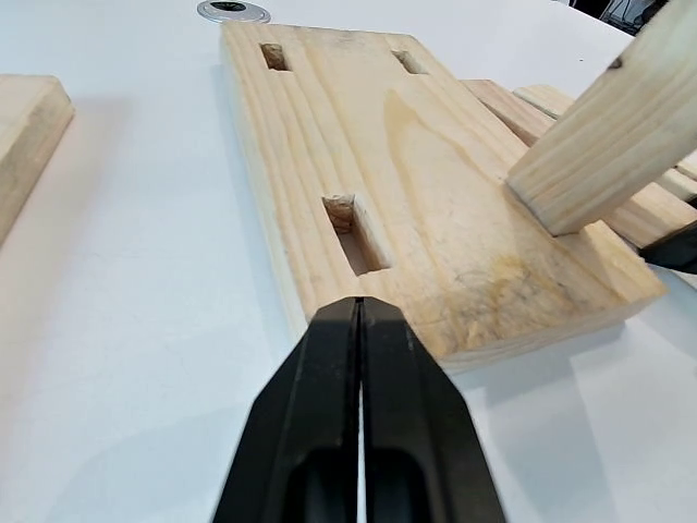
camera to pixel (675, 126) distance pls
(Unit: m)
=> Roughly 0.092 metres.
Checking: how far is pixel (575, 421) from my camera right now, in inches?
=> Roughly 4.5 inches.
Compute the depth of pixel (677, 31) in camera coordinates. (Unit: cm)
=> Roughly 8.4 centimetres.
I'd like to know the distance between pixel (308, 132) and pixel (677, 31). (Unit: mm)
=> Roughly 122 millimetres.
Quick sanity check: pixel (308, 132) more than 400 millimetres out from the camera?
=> Nope.
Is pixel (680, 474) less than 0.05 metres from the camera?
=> Nope.
